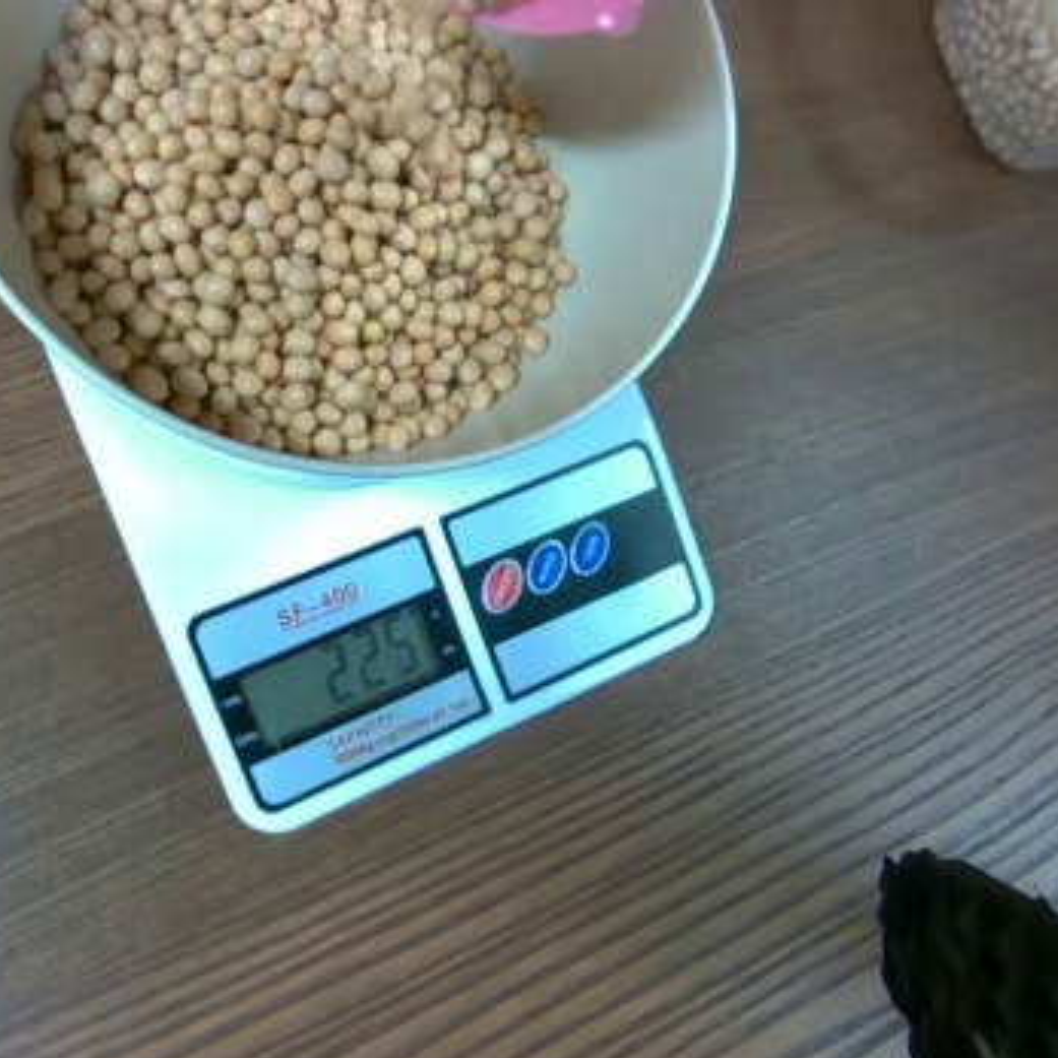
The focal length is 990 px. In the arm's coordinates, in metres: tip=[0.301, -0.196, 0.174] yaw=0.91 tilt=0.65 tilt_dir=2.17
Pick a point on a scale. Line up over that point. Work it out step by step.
Scale: pixel (385, 535)
Spot straight below the gripper: (299, 779)
Gap right in the image ≈ 0.020 m
Gap up in the image ≈ 0.065 m
Image right, in the arm's axes = (cos(yaw), sin(yaw)) = (cos(0.91), sin(0.91)) = (0.614, 0.790)
Image up, in the arm's axes = (-sin(yaw), cos(yaw)) = (-0.790, 0.614)
Move = gap right × image right + gap up × image up = 0.020 × (0.614, 0.790) + 0.065 × (-0.790, 0.614) = (-0.039, 0.056) m
New position = tip + move = (0.301, -0.196) + (-0.039, 0.056) = (0.262, -0.140) m
Length of the move = √((-0.039)² + 0.056²) = 0.068 m
Lined up to begin with (within 0.02 m)? 0.068 ≥ 0.02, so no
